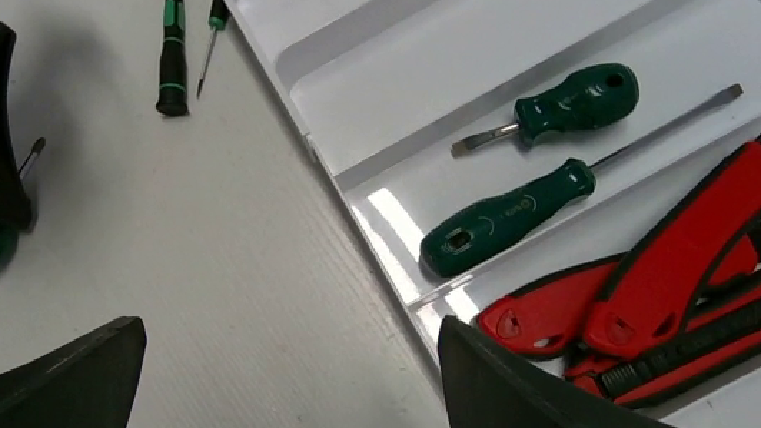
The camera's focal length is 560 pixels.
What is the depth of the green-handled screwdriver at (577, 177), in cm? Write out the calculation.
Physical span ≈ 20.1 cm
Edge pixels: (423, 262), (742, 88)
Span in pixels = sqrt((742 - 423)^2 + (262 - 88)^2) = 363 px
Distance from the camera = focal length * physical span / span in pixels = 560 * 20.1 / 363 = 31.0 cm
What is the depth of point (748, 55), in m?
0.307
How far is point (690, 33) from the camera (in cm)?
31.5
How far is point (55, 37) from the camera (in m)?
0.392
